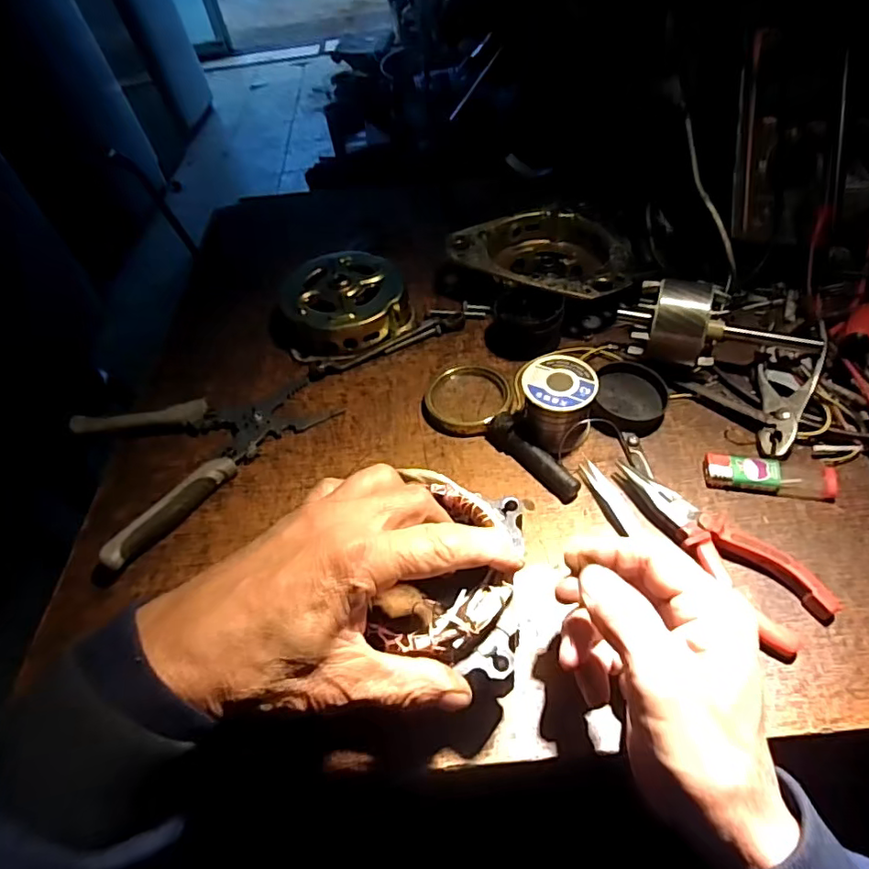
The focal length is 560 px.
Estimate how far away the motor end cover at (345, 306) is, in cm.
50.2
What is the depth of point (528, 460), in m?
0.391
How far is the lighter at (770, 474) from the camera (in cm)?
38.4
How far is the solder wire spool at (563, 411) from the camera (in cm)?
40.6
